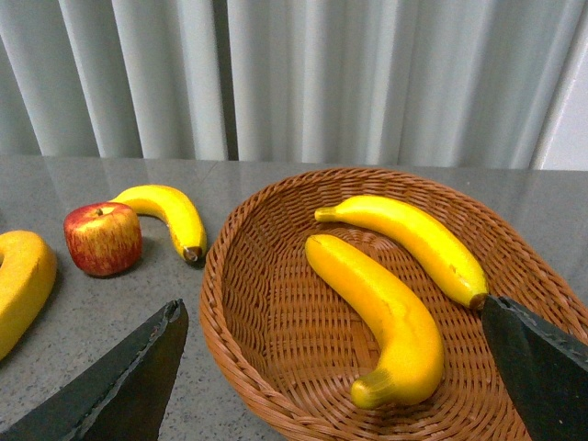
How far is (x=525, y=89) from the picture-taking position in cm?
57.1

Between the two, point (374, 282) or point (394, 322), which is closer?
point (394, 322)

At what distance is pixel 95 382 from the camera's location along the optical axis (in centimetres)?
6.9

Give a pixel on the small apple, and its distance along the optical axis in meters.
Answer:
[104, 239], 0.336 meters

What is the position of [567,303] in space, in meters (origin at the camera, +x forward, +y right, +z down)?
(0.242, 0.183, 0.053)

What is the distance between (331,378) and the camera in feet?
0.80

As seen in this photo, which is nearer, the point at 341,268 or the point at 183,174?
the point at 341,268

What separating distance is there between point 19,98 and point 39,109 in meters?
0.06

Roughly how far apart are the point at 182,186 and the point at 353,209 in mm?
282

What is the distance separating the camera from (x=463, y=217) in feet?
1.20

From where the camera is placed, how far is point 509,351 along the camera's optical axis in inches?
3.45

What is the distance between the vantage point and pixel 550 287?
0.26 meters

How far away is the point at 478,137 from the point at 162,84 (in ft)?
1.79

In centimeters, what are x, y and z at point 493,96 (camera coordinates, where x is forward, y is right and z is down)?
(58.8, 32.3, -20.8)

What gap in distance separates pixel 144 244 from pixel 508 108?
0.59 metres

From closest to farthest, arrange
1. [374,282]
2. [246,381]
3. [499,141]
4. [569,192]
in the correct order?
1. [246,381]
2. [374,282]
3. [569,192]
4. [499,141]

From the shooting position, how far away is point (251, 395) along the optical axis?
0.17m

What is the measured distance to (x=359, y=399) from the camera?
0.19m
